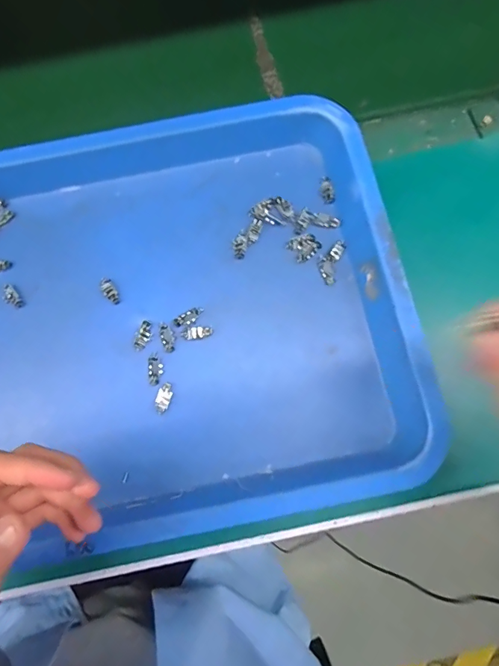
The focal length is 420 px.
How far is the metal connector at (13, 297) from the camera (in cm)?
37.9
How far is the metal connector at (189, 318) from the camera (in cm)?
36.9
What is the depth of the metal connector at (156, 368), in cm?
36.1
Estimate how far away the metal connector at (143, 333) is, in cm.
36.6
